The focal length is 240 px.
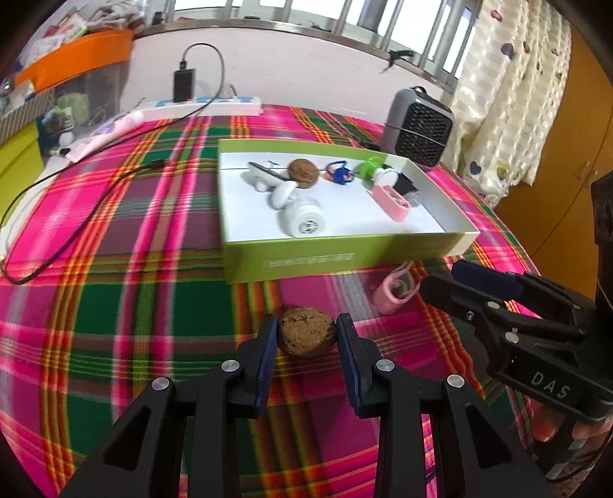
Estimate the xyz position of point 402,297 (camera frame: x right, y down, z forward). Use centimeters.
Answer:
(6.6, 2.5, 15.0)

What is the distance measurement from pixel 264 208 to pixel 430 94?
725 mm

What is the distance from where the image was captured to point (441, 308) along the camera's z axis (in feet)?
0.38

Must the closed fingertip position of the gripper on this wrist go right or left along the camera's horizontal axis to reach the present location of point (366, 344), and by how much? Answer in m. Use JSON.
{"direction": "right", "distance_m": 0.026}

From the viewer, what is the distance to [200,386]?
0.06 m

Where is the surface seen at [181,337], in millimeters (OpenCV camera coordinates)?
(-68, 42, 112)

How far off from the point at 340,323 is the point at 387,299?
0.158 ft

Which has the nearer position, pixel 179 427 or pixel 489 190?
pixel 179 427

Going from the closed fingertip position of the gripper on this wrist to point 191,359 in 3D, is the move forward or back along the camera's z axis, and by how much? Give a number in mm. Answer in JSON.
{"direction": "back", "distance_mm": 25}

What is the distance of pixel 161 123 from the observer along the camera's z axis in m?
0.30

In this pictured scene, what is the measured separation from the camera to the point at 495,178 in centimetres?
62.3

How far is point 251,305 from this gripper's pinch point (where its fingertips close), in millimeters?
33

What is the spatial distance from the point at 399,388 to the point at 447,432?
2.4 cm

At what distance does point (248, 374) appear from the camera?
0.07m

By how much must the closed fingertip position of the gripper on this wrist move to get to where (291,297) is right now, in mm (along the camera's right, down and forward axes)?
(-9, -12, 15)

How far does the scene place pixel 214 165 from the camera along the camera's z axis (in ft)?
0.74

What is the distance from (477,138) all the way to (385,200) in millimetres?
695

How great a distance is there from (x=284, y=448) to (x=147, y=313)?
0.10 meters

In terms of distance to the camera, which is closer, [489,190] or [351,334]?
[351,334]

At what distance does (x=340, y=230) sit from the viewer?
0.20 meters

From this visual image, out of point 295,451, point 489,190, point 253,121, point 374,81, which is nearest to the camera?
point 295,451

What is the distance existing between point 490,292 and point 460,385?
0.11m

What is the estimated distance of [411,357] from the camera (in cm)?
13.3

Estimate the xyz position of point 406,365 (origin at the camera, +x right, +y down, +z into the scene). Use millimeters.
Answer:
(63, 66, 128)

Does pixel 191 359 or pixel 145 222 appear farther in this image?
pixel 145 222

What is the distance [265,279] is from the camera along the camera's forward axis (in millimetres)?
145

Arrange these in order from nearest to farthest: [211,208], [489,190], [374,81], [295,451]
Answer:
[295,451] → [211,208] → [374,81] → [489,190]
